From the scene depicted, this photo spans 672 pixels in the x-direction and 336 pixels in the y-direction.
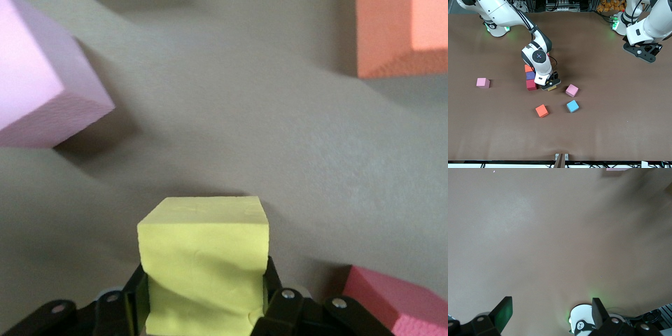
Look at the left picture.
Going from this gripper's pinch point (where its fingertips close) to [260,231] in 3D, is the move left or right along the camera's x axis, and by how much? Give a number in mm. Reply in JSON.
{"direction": "right", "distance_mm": 27}

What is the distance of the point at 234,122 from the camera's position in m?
0.198

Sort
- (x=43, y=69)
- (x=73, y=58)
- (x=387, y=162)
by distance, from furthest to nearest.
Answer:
1. (x=387, y=162)
2. (x=73, y=58)
3. (x=43, y=69)

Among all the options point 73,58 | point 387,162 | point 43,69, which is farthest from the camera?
point 387,162

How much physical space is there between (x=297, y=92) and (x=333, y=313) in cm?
14.5

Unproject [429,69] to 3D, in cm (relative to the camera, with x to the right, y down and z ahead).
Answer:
(13.1, -6.4, 17.2)

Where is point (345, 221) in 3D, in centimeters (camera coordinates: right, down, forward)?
(8.9, 3.9, 20.0)

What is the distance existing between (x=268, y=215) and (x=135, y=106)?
12.8 cm

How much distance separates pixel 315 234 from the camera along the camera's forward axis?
0.202 meters

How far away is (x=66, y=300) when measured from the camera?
4.28 inches

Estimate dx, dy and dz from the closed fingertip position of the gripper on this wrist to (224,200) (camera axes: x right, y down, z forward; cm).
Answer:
(1.0, -3.9, 1.2)

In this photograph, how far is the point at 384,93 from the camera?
0.191 metres

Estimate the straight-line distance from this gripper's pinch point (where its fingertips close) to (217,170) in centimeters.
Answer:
7.0

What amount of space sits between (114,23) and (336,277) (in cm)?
25.0

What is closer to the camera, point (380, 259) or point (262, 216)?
point (262, 216)

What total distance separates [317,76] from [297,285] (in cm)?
15.5

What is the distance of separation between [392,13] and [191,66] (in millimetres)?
126

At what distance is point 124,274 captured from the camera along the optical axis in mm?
211

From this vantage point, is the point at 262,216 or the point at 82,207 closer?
the point at 262,216

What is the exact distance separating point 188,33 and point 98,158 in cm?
11.5

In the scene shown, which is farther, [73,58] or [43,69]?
[73,58]

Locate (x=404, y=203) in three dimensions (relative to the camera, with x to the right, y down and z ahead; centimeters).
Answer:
(13.2, 2.5, 19.8)

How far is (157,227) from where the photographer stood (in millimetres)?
128

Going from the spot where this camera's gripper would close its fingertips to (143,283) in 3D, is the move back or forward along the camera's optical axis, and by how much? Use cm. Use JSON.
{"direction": "back", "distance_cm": 3.4}

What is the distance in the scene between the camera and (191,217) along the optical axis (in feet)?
0.450

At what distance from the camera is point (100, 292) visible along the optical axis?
0.698ft

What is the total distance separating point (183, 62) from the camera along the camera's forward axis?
0.196 meters
